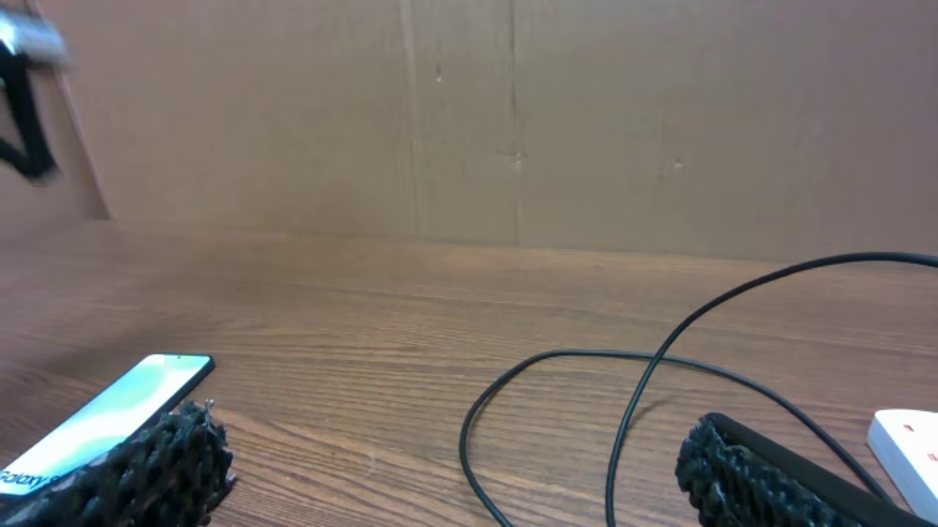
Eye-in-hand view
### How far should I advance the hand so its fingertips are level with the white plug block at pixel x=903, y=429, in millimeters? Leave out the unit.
148

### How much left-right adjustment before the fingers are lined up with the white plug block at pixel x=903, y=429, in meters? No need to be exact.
right by 0.27

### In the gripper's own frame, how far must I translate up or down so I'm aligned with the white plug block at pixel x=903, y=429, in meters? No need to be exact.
down by 0.14

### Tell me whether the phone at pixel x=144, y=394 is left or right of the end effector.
left

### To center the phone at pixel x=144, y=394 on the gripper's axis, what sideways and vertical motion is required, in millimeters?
left by 275, down by 199

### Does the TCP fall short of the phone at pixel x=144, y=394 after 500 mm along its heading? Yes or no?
No

